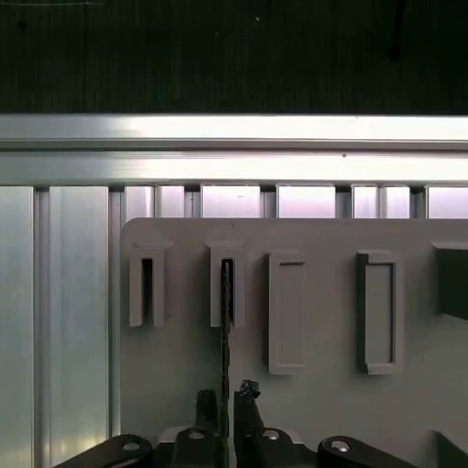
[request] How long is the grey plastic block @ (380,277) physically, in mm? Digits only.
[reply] 59
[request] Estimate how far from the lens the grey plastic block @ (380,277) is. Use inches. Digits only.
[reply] 7
